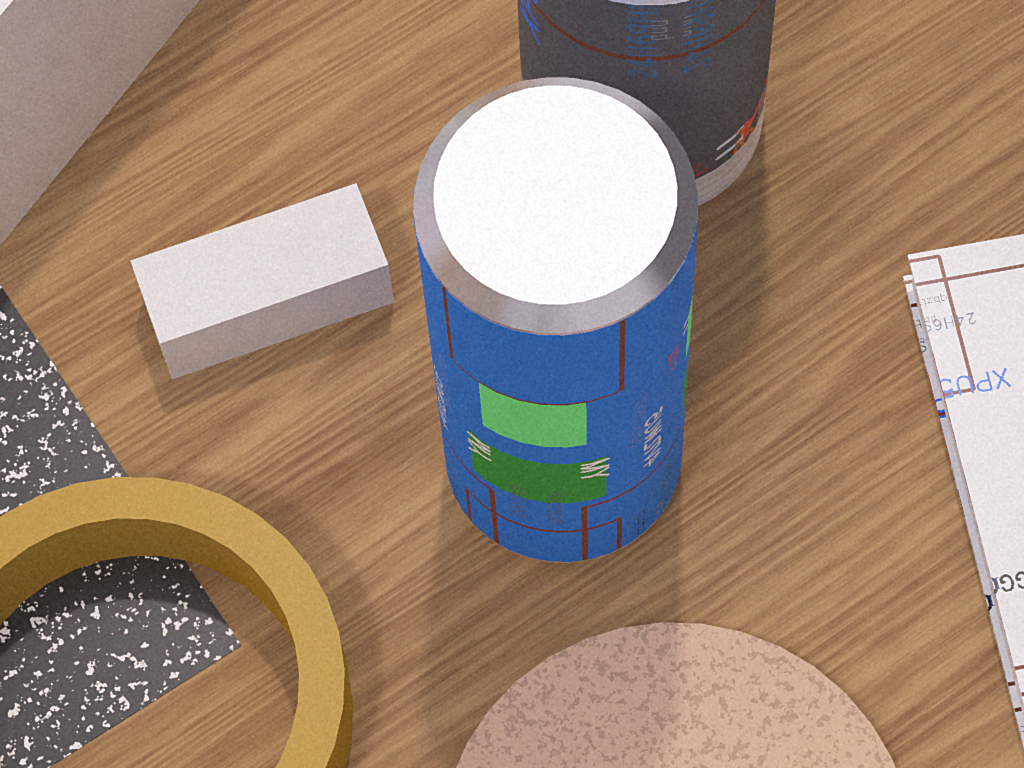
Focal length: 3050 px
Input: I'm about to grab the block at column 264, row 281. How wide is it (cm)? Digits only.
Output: 3
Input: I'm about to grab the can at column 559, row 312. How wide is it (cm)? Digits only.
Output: 5
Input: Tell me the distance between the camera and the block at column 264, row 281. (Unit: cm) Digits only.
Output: 68
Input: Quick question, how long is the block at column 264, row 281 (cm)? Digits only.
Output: 5
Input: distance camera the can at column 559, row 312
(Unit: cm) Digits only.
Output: 55
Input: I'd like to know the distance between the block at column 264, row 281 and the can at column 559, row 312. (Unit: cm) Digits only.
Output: 14
